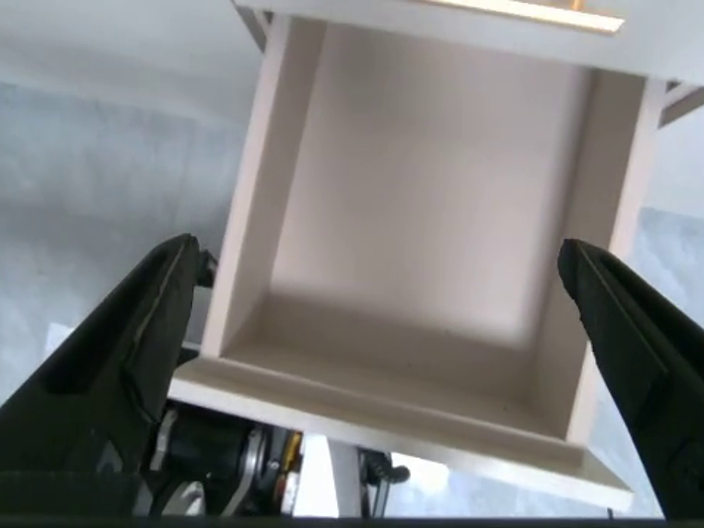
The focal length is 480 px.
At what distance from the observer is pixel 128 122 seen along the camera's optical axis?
39.10 inches

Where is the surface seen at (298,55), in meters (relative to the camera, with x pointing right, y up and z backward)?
(-0.055, 0.213, -0.486)

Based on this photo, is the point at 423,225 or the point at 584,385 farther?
the point at 423,225

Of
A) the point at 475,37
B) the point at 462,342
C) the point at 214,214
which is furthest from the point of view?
the point at 214,214

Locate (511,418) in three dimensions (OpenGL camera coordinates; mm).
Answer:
(152, -148, -460)

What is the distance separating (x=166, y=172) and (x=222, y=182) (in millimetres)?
122

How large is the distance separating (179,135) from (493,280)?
72.3 cm

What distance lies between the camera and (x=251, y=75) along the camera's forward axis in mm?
546

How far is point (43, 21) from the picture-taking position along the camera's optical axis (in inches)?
20.34

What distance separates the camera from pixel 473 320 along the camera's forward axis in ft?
1.873

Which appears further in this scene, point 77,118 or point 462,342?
point 77,118

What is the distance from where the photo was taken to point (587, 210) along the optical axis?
495 mm

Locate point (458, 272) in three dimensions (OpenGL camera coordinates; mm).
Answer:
(126, -9, -574)

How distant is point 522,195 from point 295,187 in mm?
270

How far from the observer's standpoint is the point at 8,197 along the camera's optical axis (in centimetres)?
102.6

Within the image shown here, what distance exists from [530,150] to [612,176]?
13.0 cm

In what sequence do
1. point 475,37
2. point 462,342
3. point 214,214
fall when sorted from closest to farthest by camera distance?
point 475,37 → point 462,342 → point 214,214

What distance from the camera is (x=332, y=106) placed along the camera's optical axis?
0.578m

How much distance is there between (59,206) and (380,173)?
2.590 feet

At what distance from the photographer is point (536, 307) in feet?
1.852

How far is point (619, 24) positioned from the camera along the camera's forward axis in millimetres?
312

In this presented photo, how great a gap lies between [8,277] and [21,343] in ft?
0.488
